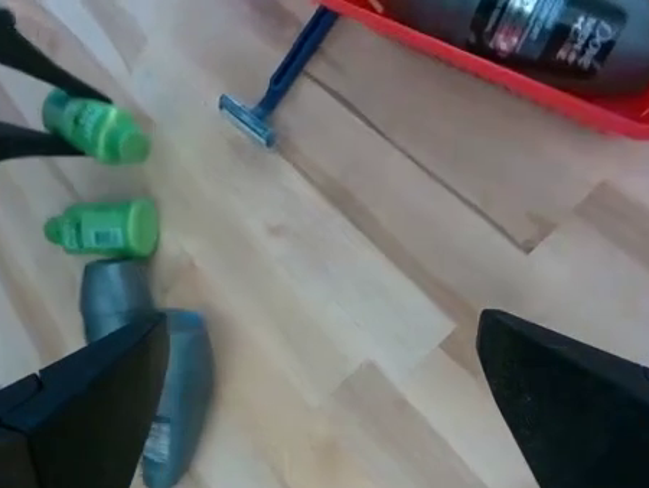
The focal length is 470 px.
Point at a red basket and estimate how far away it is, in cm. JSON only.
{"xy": [620, 120], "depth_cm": 14.1}
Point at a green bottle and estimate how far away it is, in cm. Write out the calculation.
Position in the image: (98, 127)
Opposite edges: (45, 103), (147, 154)
Span in the image = sqrt((147 - 45)^2 + (154 - 103)^2) = 114 px
Physical span ≈ 7.0 cm
Depth = focal length * physical span / span in the image = 470 * 7.0 / 114 = 28.9 cm
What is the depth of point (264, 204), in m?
0.28
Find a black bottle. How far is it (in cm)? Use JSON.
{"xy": [592, 45], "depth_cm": 17.2}
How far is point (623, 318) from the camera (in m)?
0.19
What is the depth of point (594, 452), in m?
0.07
